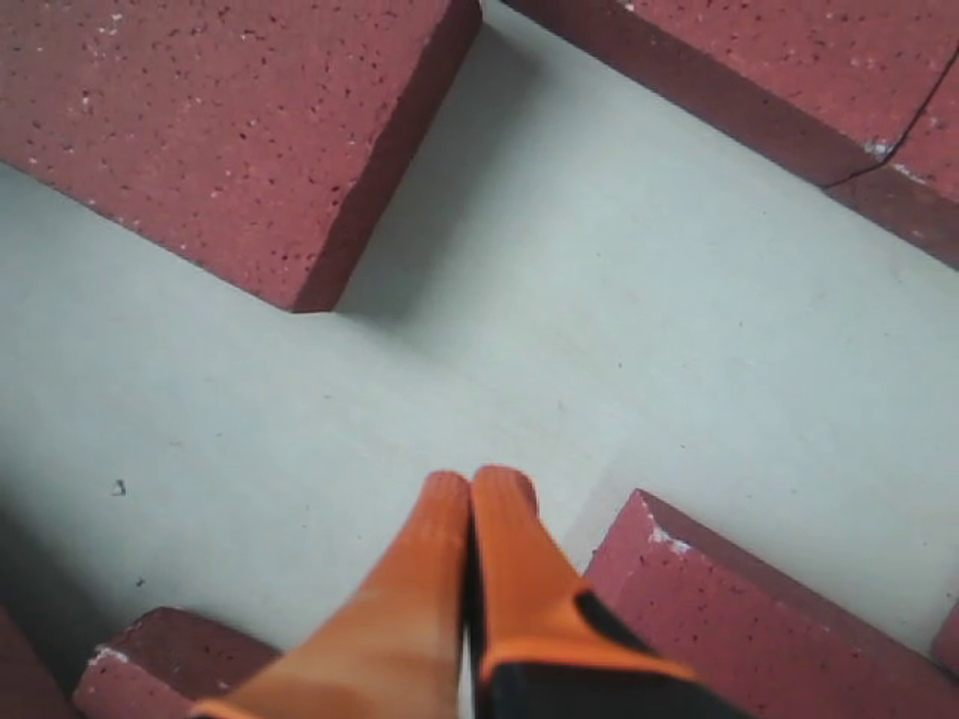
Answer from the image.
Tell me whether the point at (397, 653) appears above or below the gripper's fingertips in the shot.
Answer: The point at (397, 653) appears below the gripper's fingertips in the shot.
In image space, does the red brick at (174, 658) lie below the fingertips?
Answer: Yes.
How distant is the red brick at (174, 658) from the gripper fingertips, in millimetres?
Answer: It's 175 mm.
